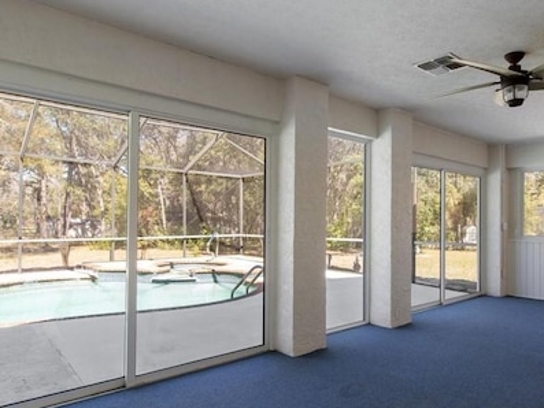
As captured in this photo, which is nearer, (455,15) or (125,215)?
(455,15)

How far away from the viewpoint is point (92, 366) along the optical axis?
3.73 metres

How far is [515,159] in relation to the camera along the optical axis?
6.53m

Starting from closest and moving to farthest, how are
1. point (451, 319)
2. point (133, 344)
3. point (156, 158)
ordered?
point (133, 344) → point (156, 158) → point (451, 319)

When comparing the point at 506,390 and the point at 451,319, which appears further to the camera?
the point at 451,319

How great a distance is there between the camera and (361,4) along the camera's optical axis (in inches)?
103

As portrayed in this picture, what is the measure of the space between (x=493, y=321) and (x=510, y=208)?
2613 millimetres

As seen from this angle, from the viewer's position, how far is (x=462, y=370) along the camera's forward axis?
330 centimetres

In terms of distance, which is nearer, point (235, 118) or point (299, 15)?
point (299, 15)

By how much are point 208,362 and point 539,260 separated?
5.54 metres

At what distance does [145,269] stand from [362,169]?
2741 mm

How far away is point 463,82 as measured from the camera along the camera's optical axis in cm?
384

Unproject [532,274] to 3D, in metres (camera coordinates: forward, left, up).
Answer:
(6.31, -4.30, -1.16)

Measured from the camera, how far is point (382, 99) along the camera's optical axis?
14.8 ft

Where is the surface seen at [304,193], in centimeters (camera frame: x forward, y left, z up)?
(400, -33, 9)

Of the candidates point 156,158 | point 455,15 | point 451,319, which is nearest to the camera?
point 455,15

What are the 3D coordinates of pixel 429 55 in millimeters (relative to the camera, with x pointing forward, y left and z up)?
(3294, -1283, 1200)

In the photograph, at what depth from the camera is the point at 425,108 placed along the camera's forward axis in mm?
4785

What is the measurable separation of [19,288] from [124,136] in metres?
2.72

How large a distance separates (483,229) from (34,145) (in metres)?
6.28

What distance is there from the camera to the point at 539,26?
106 inches

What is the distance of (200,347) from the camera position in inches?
161

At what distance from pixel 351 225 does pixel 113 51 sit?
3094mm
